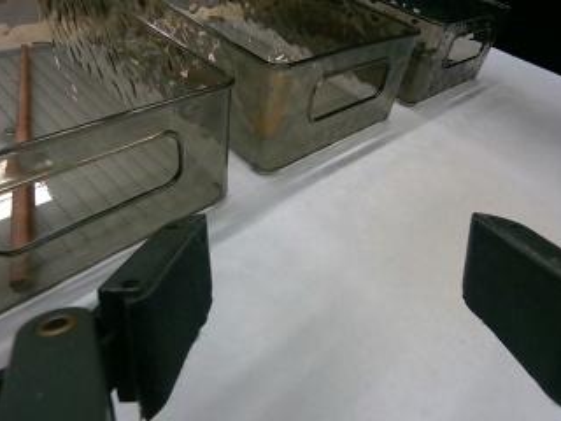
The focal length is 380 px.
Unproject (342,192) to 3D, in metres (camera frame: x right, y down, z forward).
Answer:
(0.043, -0.012, 0.255)

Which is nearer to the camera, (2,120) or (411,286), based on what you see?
(411,286)

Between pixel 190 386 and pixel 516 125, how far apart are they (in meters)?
0.37

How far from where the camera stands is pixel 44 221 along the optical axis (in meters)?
0.17

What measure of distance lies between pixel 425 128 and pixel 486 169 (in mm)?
65

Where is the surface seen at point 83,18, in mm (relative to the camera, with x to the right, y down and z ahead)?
(-143, -140, 286)

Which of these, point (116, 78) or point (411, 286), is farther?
point (116, 78)

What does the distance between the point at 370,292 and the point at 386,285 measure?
1.1 centimetres

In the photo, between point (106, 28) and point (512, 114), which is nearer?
point (106, 28)

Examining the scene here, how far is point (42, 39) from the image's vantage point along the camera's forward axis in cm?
35.2

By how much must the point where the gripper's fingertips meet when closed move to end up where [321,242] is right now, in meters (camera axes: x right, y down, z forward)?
(0.006, 0.011, 0.108)

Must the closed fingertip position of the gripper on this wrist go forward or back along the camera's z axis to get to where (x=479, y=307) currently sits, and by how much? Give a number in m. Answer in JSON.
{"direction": "back", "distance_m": 0.020}

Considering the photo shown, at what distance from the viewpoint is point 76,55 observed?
0.32 m

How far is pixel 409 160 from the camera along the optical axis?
292 millimetres

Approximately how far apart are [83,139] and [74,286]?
0.07 metres

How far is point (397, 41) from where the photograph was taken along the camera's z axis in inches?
10.40

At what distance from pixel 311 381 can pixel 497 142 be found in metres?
0.28

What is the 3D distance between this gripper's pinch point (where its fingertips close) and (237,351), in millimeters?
86

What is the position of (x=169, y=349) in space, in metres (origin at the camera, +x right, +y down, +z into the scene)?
(-0.021, 0.027, 0.075)

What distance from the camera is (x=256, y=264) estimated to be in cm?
20.4

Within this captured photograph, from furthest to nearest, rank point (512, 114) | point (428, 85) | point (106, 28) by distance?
point (512, 114) > point (428, 85) > point (106, 28)

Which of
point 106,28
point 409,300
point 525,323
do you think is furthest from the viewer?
point 106,28

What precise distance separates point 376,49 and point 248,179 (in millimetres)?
123

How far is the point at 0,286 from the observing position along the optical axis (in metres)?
0.16

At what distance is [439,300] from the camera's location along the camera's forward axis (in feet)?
0.65

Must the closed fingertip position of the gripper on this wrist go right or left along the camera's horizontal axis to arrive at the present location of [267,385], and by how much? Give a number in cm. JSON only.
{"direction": "left", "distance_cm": 2.3}

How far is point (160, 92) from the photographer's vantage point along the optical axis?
24.4 cm
